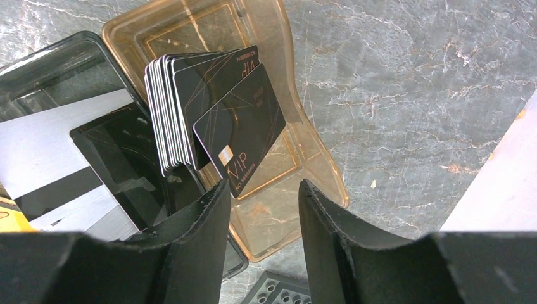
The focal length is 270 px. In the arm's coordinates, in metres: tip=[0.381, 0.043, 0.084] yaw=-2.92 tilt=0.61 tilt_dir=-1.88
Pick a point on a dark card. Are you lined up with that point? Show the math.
Dark card: at (237, 130)
Where the gripper would land if lowered vertically: (250, 164)
Offset right in the image ~ -0.006 m
Offset up in the image ~ 0.023 m
Image right, in the arm's axes = (cos(yaw), sin(yaw)) = (cos(-2.92), sin(-2.92)) = (-0.976, -0.220)
Image up, in the arm's axes = (-sin(yaw), cos(yaw)) = (0.220, -0.976)
Move = offset right * image right + offset up * image up = -0.006 * (-0.976, -0.220) + 0.023 * (0.220, -0.976) = (0.011, -0.021) m
Target = tip + move = (0.381, 0.043) + (0.011, -0.021) = (0.392, 0.022) m
Length of the move = sqrt(0.011**2 + (-0.021)**2) = 0.024 m
Lined up (within 0.02 m)? 0.024 >= 0.02, so no
